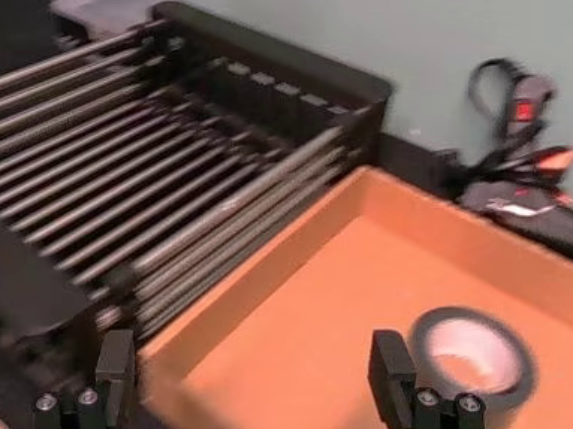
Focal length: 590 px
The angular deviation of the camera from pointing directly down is 51°.
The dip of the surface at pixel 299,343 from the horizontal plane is 1°.
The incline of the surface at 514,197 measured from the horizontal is 45°.
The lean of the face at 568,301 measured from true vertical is 2°.
